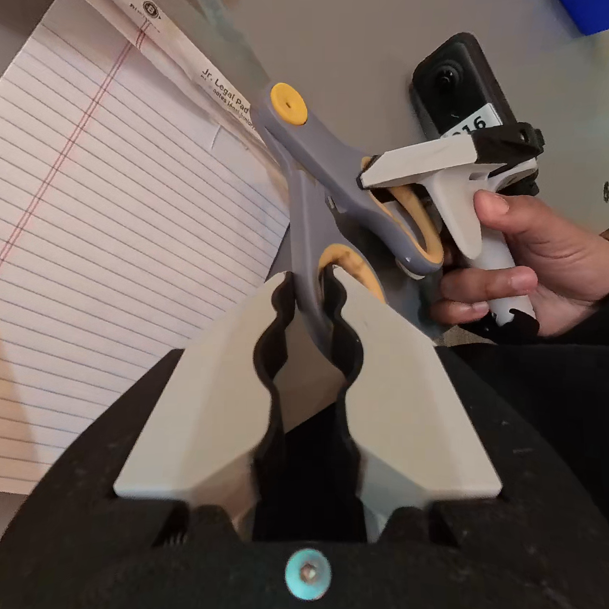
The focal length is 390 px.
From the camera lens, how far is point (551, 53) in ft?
1.498

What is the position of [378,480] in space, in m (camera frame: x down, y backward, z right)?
(0.032, -0.068, 0.013)

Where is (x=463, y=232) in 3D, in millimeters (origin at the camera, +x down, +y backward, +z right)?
(-34, -184, 77)

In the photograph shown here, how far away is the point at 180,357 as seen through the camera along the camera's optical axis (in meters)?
0.093

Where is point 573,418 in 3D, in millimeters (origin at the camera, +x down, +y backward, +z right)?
(59, -192, 138)

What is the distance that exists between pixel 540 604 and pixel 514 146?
0.205 meters

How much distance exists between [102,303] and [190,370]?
0.301 ft

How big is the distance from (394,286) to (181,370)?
7.71 inches

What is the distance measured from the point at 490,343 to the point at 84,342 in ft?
0.844

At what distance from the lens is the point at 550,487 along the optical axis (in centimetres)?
6.3

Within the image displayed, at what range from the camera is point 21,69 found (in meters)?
0.141

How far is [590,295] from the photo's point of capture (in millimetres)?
222

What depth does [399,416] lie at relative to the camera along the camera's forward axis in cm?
7.6

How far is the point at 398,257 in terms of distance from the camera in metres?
0.185

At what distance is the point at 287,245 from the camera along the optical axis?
0.726 feet

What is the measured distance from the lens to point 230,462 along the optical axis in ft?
0.221
